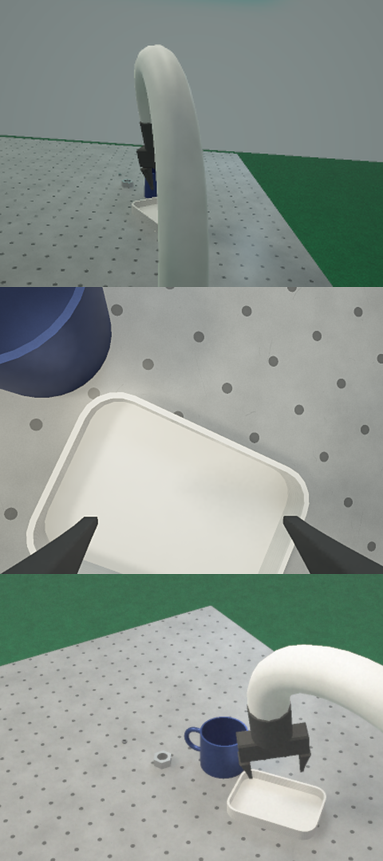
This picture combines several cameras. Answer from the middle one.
[request] How far do the fingertips need to slide left or right to match up with the tray? Report lengths in meters. Number only. Positive means right.
[reply] -0.013
[request] Tool tip moves 0.12m along its heading. Still short of the tray afterwards?
[reply] no
